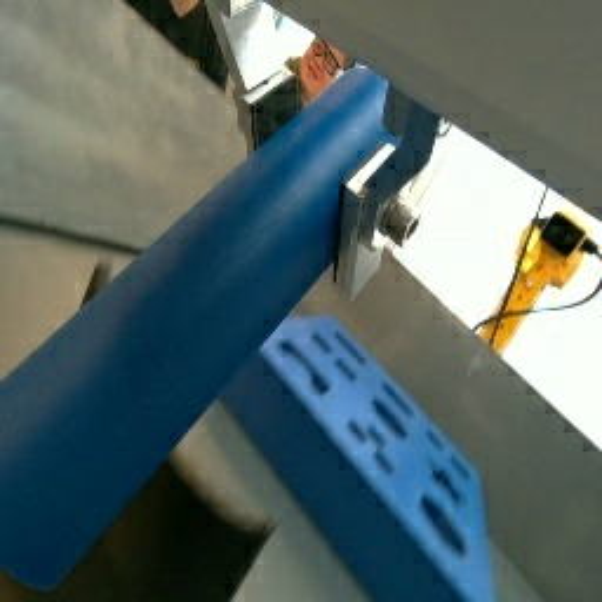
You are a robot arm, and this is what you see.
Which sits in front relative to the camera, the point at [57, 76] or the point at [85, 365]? The point at [85, 365]
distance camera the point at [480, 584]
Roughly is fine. About 10 inches
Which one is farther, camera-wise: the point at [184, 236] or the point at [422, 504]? The point at [422, 504]
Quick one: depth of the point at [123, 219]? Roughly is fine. About 14 inches
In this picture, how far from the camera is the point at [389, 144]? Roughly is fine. About 5 inches
